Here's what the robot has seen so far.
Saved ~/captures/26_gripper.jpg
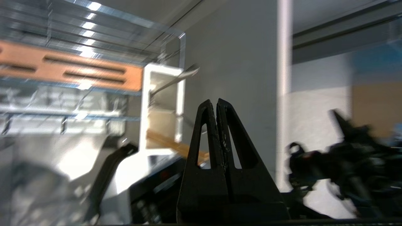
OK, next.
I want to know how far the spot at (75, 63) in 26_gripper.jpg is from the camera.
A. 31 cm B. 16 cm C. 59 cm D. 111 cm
A. 31 cm
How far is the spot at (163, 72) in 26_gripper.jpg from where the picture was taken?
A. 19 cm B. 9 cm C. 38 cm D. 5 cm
C. 38 cm
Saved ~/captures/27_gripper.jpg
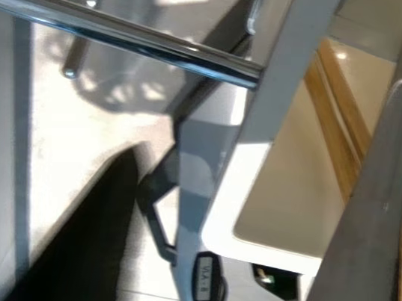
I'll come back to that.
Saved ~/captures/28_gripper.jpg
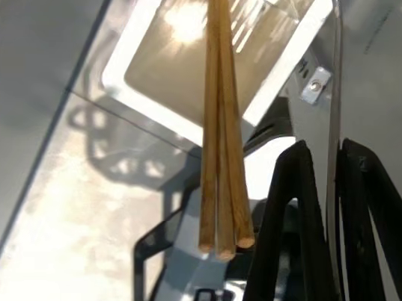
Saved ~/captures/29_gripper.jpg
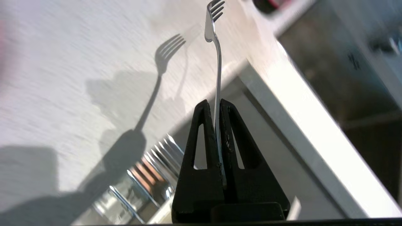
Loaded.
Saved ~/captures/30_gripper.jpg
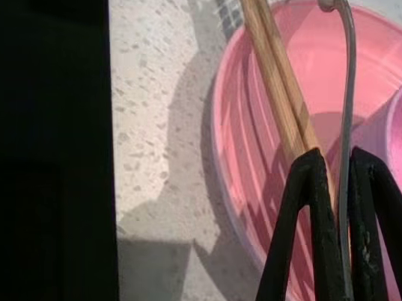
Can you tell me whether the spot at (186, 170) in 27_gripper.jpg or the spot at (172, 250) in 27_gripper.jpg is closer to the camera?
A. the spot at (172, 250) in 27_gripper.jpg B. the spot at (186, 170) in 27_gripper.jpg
B. the spot at (186, 170) in 27_gripper.jpg
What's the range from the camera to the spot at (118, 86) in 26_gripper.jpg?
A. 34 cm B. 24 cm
A. 34 cm
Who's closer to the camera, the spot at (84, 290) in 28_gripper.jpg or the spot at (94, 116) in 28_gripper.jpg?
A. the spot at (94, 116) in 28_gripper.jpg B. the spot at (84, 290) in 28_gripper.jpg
A. the spot at (94, 116) in 28_gripper.jpg
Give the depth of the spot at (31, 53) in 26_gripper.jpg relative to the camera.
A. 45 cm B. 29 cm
B. 29 cm
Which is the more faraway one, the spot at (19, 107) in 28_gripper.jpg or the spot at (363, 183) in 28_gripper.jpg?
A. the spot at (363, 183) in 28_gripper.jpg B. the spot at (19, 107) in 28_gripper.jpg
B. the spot at (19, 107) in 28_gripper.jpg
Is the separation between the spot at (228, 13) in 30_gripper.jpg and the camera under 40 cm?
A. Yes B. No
A. Yes
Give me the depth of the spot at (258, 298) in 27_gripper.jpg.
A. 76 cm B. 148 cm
A. 76 cm
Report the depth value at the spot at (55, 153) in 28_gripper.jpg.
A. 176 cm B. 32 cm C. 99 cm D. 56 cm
C. 99 cm
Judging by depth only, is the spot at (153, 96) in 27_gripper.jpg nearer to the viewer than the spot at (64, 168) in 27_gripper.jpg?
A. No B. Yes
B. Yes
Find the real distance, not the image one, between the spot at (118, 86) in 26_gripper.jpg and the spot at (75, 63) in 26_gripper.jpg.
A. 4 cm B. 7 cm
B. 7 cm
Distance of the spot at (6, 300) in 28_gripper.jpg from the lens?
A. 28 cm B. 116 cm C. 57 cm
B. 116 cm
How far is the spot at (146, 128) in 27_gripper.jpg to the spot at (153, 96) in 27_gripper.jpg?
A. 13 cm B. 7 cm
B. 7 cm
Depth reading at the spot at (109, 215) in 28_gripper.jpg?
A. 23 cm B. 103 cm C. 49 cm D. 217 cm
B. 103 cm
